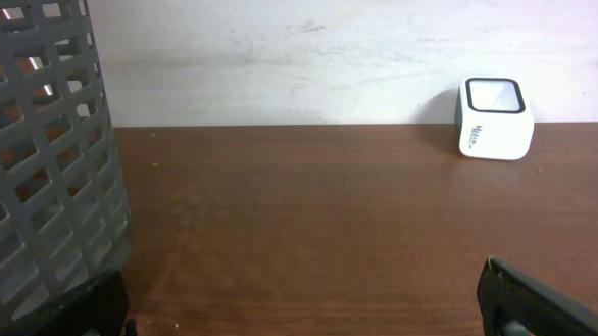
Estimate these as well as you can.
forward reach from fingertips to the grey basket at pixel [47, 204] (centimetres) ... 11.9
lateral correction for the grey basket ... left
